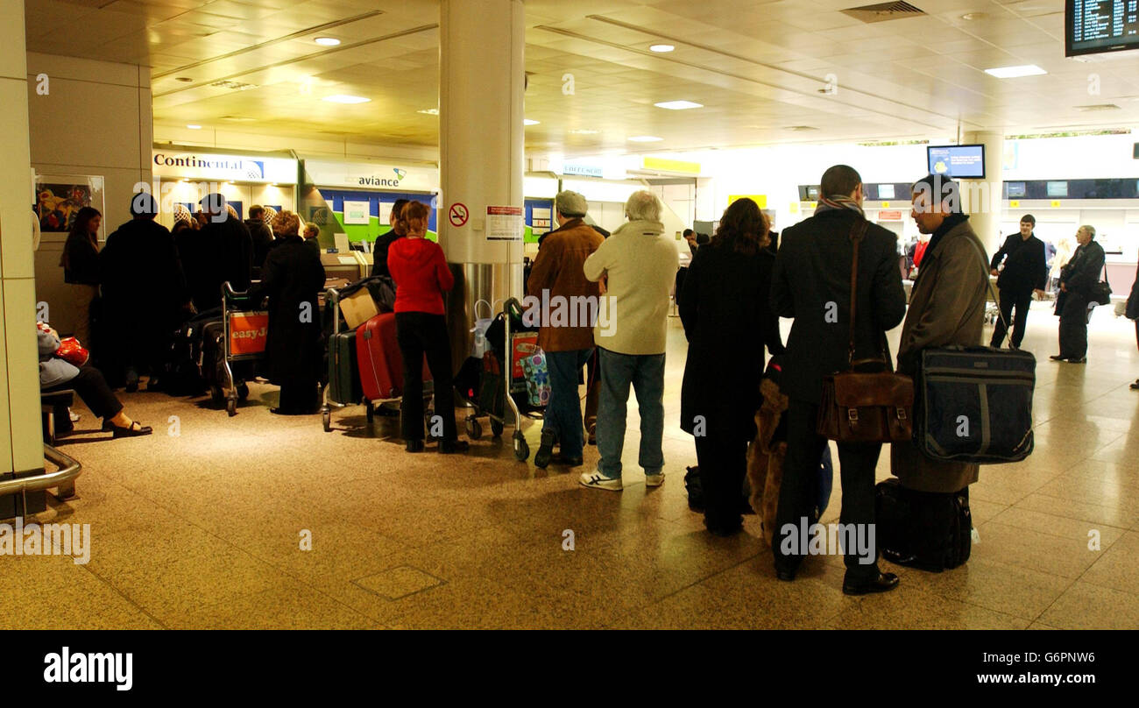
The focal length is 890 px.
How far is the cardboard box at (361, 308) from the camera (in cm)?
682.0
